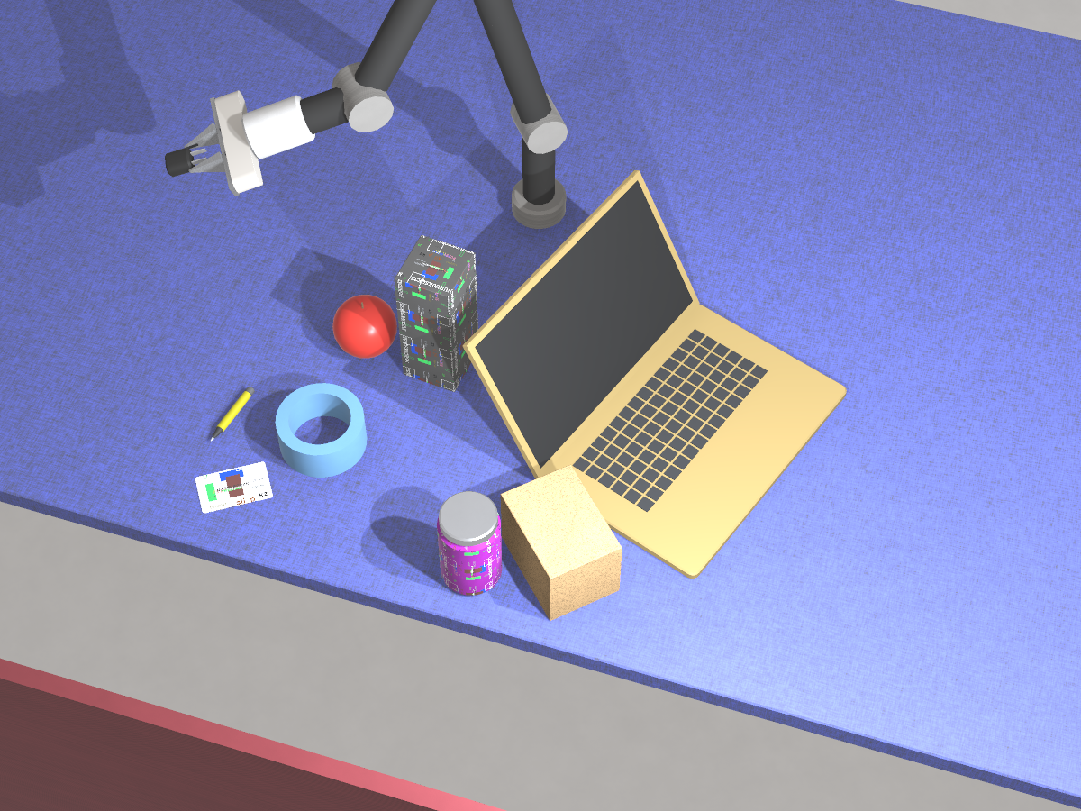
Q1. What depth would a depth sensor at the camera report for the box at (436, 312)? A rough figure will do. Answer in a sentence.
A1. From the viewpoint of this photo, the box at (436, 312) is 7 feet away.

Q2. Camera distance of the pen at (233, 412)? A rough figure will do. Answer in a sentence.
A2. The pen at (233, 412) is at a depth of 8 feet.

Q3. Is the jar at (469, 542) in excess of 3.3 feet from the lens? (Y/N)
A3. Y

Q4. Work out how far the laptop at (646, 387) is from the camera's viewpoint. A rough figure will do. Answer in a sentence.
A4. Along the camera's viewing axis, the laptop at (646, 387) is 8 feet out.

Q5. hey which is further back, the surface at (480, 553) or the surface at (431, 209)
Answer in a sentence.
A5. Comparing the surface at (480, 553) with the surface at (431, 209), the object at greater depth is the surface at (431, 209).

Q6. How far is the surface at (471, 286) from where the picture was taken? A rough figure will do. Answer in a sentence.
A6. Along the camera's viewing axis, the surface at (471, 286) is 8 feet out.

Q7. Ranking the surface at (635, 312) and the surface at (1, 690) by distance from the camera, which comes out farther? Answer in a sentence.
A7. In this photo, of the surface at (635, 312) and the surface at (1, 690), the more distant one is the surface at (635, 312).

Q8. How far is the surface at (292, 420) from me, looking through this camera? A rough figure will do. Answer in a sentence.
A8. Along the camera's viewing axis, the surface at (292, 420) is 8 feet out.

